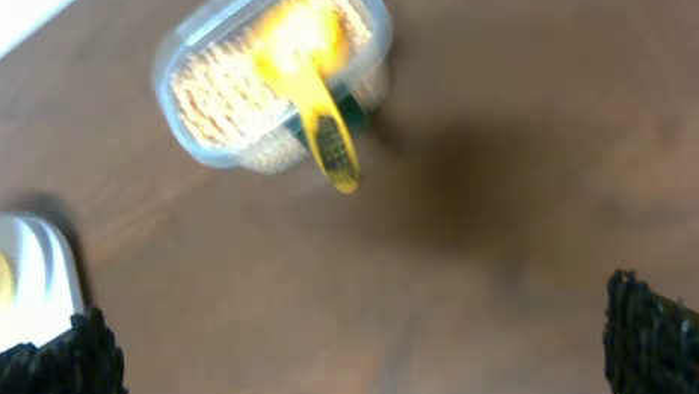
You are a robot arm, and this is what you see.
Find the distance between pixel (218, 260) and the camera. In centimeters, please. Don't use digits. Thirty-six centimetres.
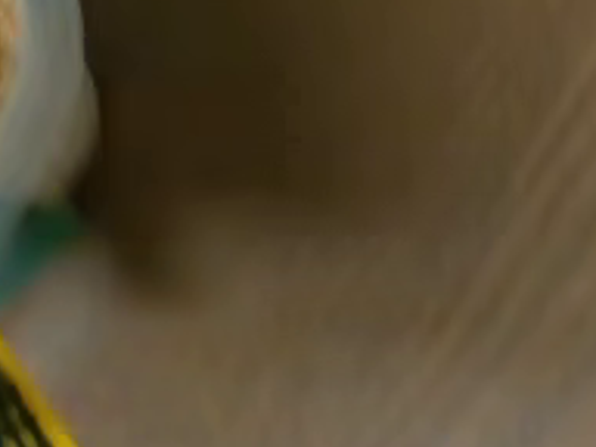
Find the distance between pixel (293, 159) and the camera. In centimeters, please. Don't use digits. Twenty-six centimetres.
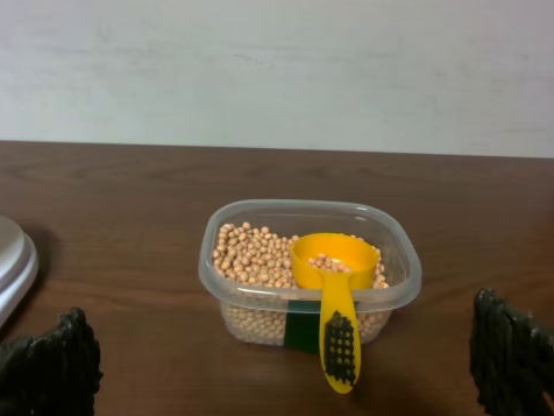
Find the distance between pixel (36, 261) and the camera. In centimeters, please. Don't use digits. Thirty-three centimetres.
